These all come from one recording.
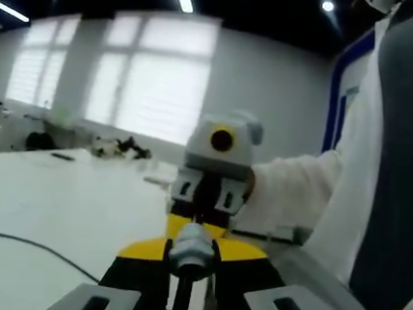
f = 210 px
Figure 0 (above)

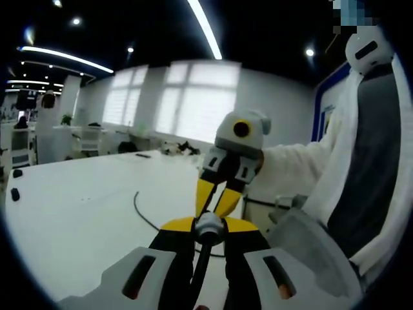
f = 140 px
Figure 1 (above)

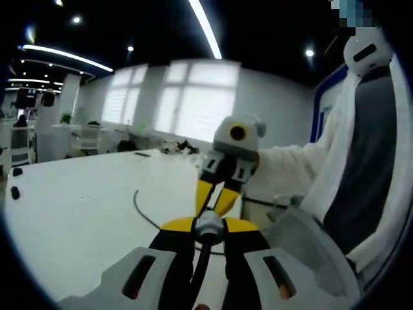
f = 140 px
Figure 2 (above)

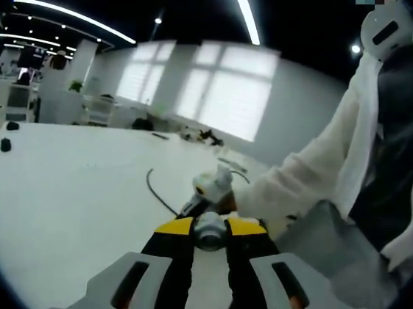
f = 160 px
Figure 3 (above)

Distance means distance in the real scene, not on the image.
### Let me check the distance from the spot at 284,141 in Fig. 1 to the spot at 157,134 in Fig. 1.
~2.58 meters.

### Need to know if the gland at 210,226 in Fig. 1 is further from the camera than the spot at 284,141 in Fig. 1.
No.

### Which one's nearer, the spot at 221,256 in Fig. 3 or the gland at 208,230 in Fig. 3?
The gland at 208,230 in Fig. 3.

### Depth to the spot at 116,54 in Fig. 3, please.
~3.62 meters.

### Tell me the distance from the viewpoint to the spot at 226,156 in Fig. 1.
~0.22 meters.

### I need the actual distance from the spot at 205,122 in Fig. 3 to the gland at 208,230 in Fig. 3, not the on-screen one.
~2.72 meters.

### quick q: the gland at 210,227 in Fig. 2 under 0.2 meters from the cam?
Yes.

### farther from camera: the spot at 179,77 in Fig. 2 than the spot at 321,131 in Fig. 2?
Yes.

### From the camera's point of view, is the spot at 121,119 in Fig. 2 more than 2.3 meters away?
Yes.

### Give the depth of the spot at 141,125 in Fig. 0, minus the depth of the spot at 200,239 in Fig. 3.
2.43 meters.

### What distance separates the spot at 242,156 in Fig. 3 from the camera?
~2.02 meters.

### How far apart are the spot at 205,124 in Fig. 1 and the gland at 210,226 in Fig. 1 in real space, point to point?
~2.55 meters.

